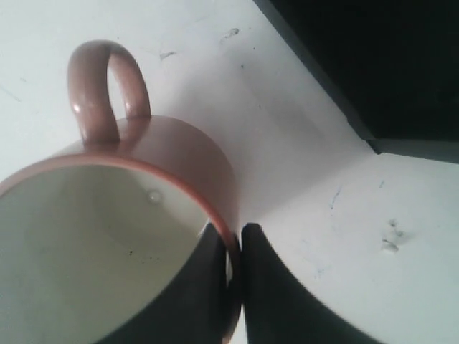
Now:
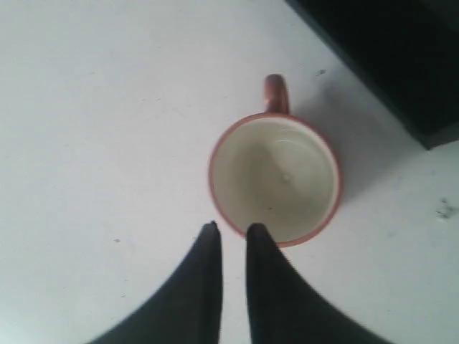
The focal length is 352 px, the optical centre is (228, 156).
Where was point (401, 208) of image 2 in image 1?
[338, 235]
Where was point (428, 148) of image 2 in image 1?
[379, 152]
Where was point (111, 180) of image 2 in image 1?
out of view
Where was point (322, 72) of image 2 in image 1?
[235, 31]
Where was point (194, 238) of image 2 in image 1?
hidden
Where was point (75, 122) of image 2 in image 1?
out of view
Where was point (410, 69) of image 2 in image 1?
[359, 35]
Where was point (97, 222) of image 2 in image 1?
out of view
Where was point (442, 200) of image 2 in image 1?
[390, 223]
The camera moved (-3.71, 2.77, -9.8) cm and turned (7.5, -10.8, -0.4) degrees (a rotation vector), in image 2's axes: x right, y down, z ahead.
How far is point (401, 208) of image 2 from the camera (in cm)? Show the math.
Match in image 1: (338, 235)
Lens distortion: small
Corrected for the turn = (338, 235) rotated by (-7.5, 10.8, 0.4) degrees = (422, 296)
Disparity in y = 296 − 208 = 88 px
Pixels from centre = 296 − 156 = 140 px
Depth = (focal length × move down − pixels from centre × move ahead) ÷ disparity = (352 × 2.77 − 140 × (-9.8)) ÷ 88 = (975.04 − (-1372)) ÷ 88 = 2347.04 ÷ 88 = 26.7 cm
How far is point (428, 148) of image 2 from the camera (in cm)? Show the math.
Match in image 1: (379, 152)
Lens distortion: small
Corrected for the turn = (379, 152) rotated by (-7.5, 10.8, 0.4) degrees = (467, 202)
Disparity in y = 202 − 148 = 54 px
Pixels from centre = 202 − 156 = 46 px
Depth = (focal length × move down − pixels from centre × move ahead) ÷ disparity = (352 × 2.77 − 46 × (-9.8)) ÷ 54 = (975.04 − (-450.8)) ÷ 54 = 1425.84 ÷ 54 = 26.4 cm
